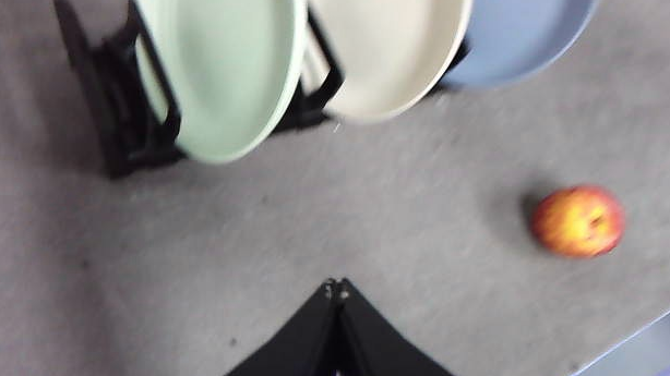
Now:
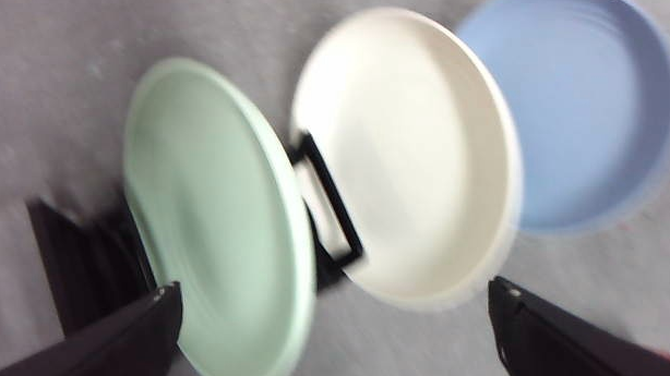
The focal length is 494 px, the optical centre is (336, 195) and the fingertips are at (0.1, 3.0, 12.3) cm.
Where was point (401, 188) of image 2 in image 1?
[375, 23]
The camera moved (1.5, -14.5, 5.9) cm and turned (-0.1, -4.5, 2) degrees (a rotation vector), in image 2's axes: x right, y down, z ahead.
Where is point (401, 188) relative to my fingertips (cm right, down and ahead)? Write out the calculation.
Match in image 1: (375, 23)
Lens distortion: small
Corrected for the turn = (375, 23) rotated by (0.1, 4.5, -2) degrees = (408, 19)
Disparity in y = 19 - 188 = -169 px
Pixels from centre = 19 - 195 = -176 px
Depth = (focal length * move down - pixels from centre * move ahead) / disparity = (494 * (-14.5) - (-176) * 5.9) / (-169) = (-7163 - (-1038.4)) / (-169) = -6124.6 / (-169) = 36.2 cm
Right of the camera = (x - centre x) * depth / focal length = (401 - 336) * 36.2 / 494 = 4.8 cm
Down from the camera = (y - centre y) * depth / focal length = (188 - 195) * 36.2 / 494 = -0.5 cm
From the fingertips = (right, down, depth) - fingertips = (4.8, -0.5, 36.2) - (0.1, 3.0, 12.3) = (4.7, -3.5, 23.9) cm
Is that point where the fingertips would close? no
